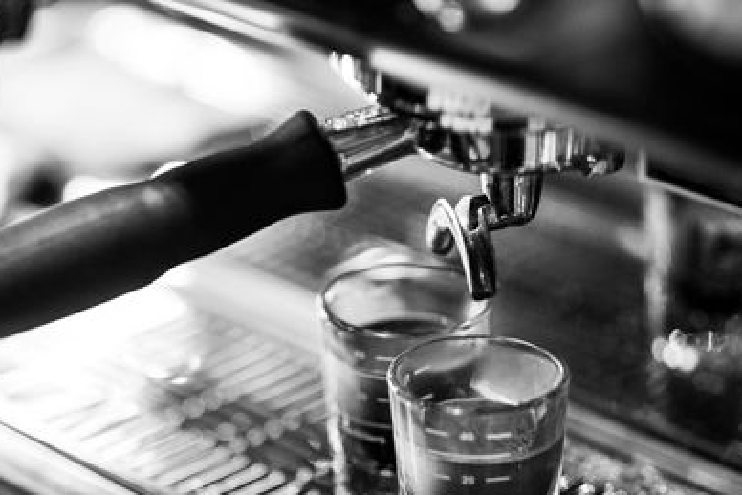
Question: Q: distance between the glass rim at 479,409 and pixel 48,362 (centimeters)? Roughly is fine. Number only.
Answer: 22

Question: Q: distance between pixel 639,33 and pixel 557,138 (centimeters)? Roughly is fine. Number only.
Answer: 7

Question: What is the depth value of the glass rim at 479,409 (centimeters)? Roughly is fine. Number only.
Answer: 74

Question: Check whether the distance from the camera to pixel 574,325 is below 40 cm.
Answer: no

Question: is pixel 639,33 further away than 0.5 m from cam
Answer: yes

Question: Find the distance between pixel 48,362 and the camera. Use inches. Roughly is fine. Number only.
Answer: 36

